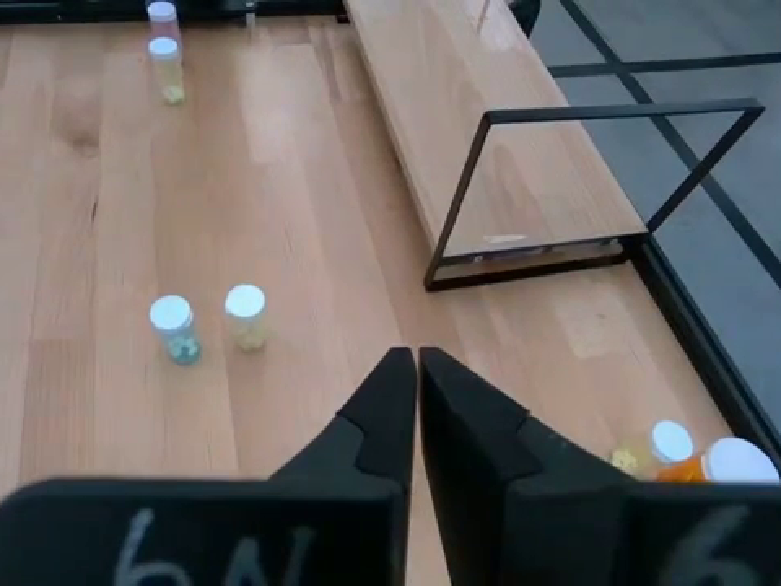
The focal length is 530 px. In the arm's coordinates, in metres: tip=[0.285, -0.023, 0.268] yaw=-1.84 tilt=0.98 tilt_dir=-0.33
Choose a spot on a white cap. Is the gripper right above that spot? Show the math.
White cap: pixel (737, 463)
Going straight down, the gripper lands at: (336, 566)
Error right in the image: about 0.255 m
Error up in the image: about 0.056 m
Image right, in the arm's axes = (cos(yaw), sin(yaw)) = (cos(-1.84), sin(-1.84)) = (-0.266, -0.964)
Image up, in the arm's axes = (-sin(yaw), cos(yaw)) = (0.964, -0.266)
Move = error right * image right + error up * image up = 0.255 * (-0.266, -0.964) + 0.056 * (0.964, -0.266) = (-0.014, -0.261) m
Goal = tip + move = (0.285, -0.023) + (-0.014, -0.261) = (0.271, -0.284) m
Length of the move = sqrt((-0.014)^2 + (-0.261)^2) = 0.261 m
Lined up (within 0.02 m)? 0.261 >= 0.02, so no
